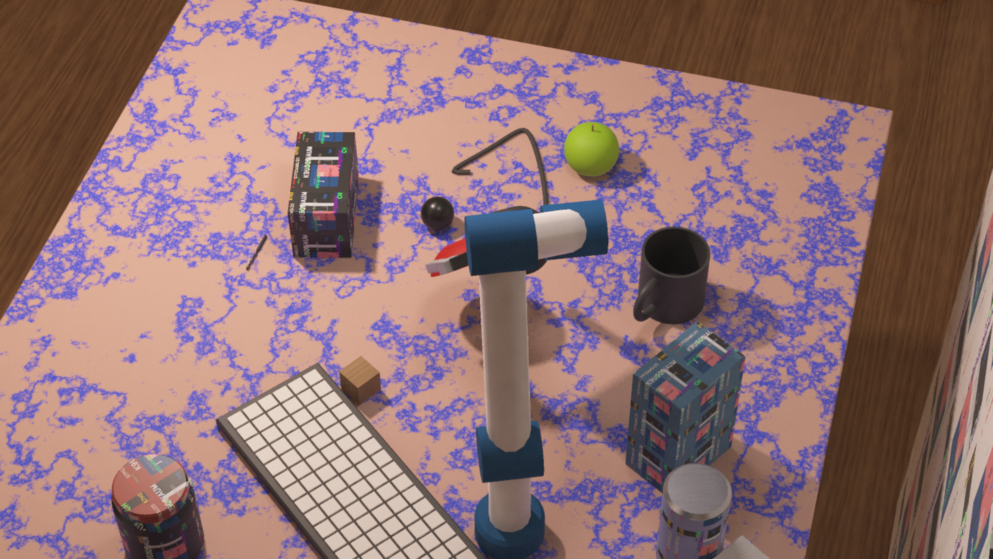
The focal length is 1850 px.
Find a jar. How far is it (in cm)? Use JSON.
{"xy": [157, 509], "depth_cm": 178.2}
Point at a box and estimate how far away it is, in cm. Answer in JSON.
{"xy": [323, 194], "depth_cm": 209.8}
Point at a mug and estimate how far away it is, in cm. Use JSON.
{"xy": [672, 291], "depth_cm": 202.8}
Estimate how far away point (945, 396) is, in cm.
232.8
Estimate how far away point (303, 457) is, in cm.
193.6
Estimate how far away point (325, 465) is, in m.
1.932
